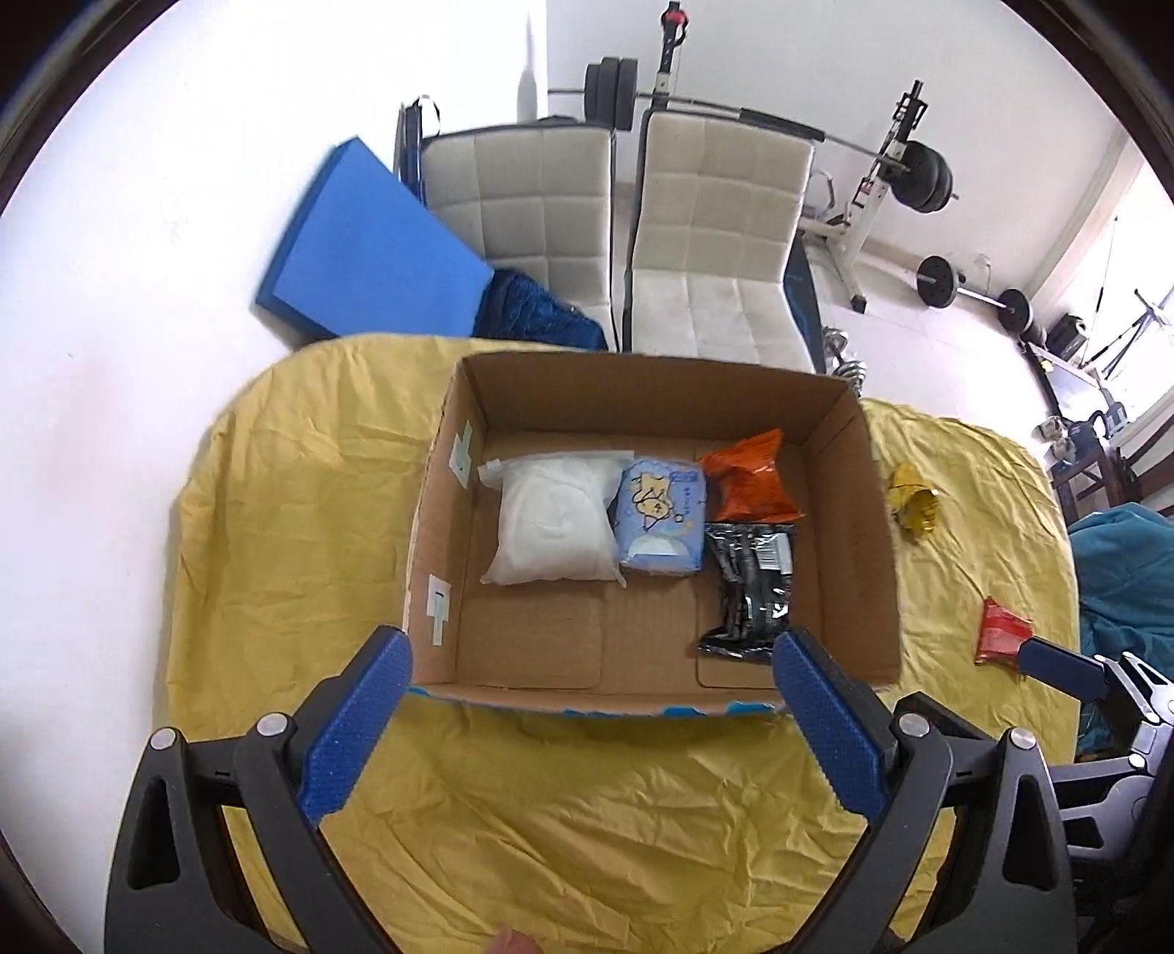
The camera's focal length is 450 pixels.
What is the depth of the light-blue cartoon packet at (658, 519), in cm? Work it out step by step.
Physical size ≈ 9.6 cm
Endpoints: (656, 573), (662, 460)
Apparent size = √((662 - 656)² + (573 - 460)²) = 113 px
Depth = focal length · physical size / apparent size = 450 · 9.6 / 113 = 38.2 cm
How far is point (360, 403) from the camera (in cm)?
43.3
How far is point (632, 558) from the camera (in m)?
0.350
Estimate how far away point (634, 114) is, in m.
1.233
